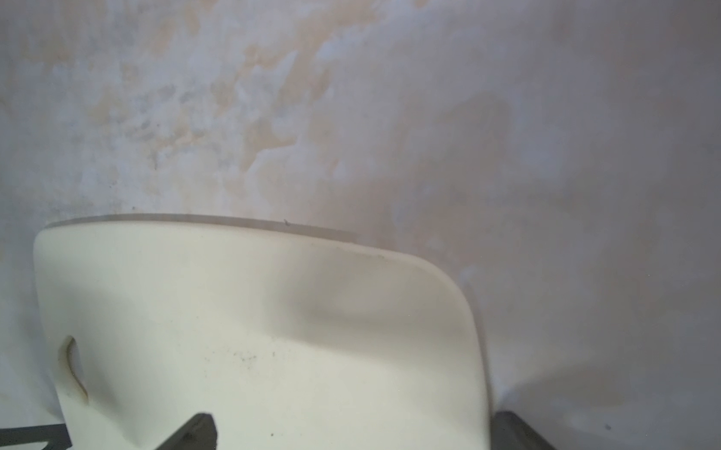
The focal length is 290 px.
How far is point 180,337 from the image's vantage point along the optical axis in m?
0.142

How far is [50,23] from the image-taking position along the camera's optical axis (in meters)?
0.149

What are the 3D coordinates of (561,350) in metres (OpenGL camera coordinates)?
(0.056, -0.033, -0.081)

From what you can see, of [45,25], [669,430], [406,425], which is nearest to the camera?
[669,430]

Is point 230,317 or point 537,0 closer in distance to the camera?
point 537,0

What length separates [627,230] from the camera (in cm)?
7.4

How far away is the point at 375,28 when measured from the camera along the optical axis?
91 millimetres

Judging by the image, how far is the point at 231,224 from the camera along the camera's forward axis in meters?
0.121

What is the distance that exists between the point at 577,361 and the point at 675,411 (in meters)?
0.023

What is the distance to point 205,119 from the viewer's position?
0.394 ft

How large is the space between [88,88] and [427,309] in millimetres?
190

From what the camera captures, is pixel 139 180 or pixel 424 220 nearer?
pixel 424 220

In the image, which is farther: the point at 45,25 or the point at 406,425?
the point at 45,25

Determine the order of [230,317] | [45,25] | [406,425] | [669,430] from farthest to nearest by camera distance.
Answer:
[45,25]
[230,317]
[406,425]
[669,430]

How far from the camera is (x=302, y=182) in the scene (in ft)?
0.351

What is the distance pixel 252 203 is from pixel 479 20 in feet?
0.306

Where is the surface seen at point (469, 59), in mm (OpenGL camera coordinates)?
(30, 42, -83)

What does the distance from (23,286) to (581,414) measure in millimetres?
337

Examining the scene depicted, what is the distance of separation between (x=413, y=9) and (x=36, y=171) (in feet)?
0.770

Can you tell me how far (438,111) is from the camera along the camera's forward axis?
88mm

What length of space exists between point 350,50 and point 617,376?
0.116 m

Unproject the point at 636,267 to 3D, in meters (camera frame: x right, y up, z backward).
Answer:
(0.069, -0.010, -0.074)

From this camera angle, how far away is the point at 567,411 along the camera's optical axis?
0.270ft
